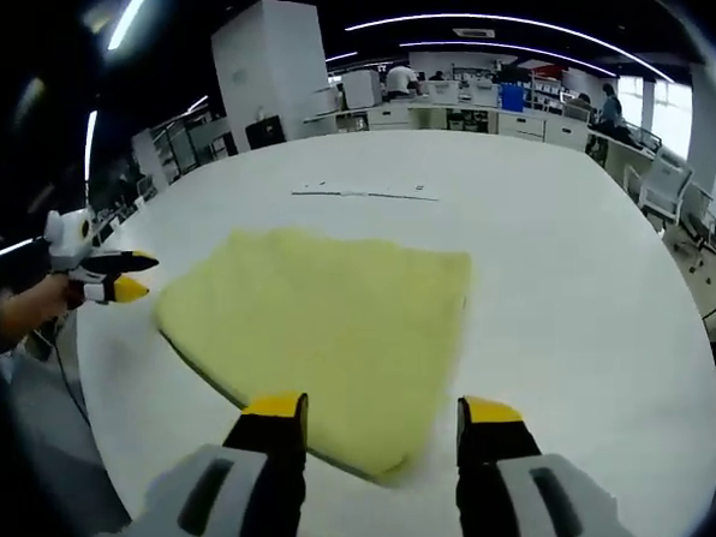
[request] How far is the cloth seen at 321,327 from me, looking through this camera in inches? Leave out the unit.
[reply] 8.4
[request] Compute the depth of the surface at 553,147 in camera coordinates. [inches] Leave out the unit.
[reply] 22.9
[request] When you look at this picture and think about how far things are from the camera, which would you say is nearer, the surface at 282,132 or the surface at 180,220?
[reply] surface at 180,220
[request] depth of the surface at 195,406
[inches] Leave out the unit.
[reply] 6.6
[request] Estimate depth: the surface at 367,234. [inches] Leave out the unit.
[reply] 12.6
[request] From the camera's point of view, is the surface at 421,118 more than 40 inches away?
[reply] Yes.
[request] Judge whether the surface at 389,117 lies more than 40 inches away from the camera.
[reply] Yes.
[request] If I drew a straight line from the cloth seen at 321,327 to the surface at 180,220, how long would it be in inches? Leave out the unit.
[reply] 24.8
